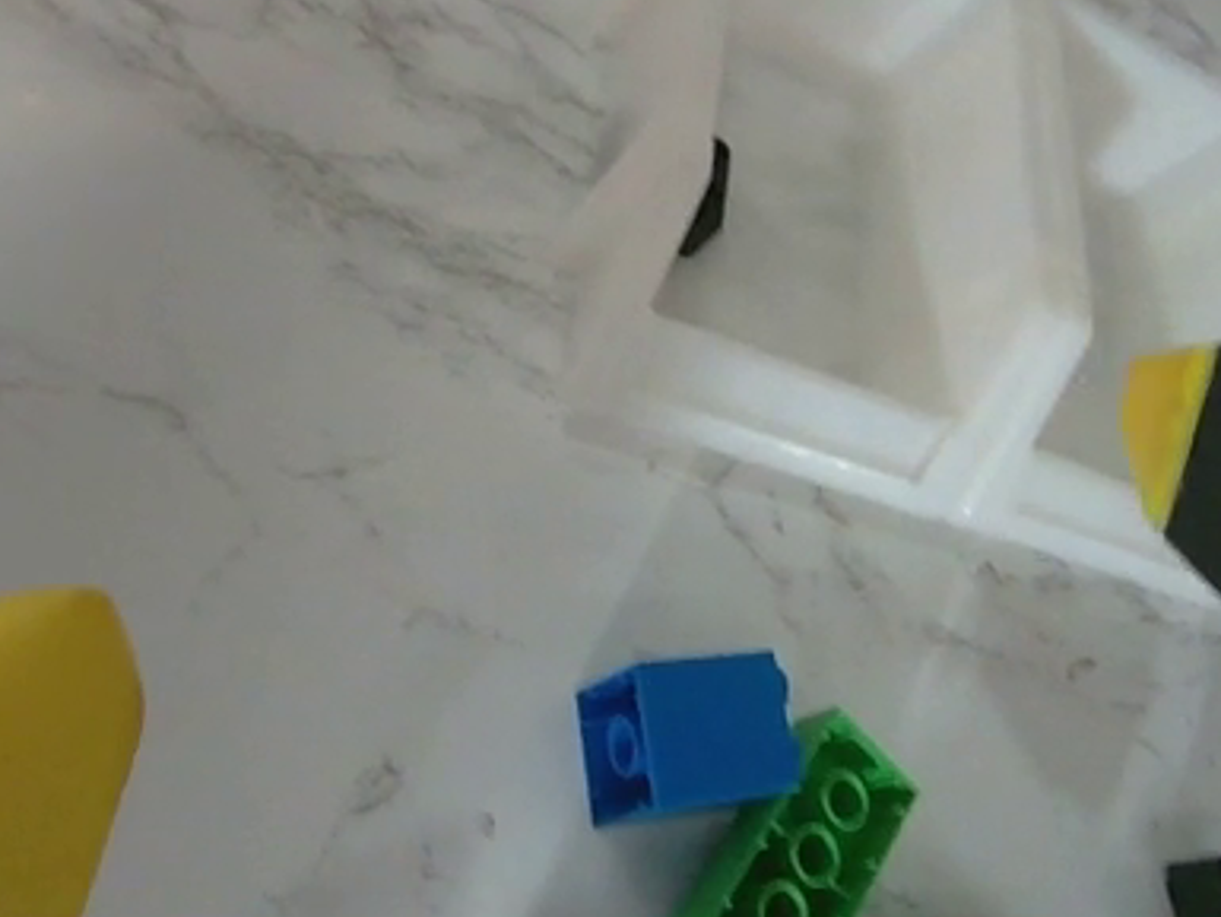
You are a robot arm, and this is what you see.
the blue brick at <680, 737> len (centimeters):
4.9
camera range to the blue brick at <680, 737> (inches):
10.8
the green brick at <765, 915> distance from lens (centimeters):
28.5
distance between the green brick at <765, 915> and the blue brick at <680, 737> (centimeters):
5.1
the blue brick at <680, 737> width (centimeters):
3.2
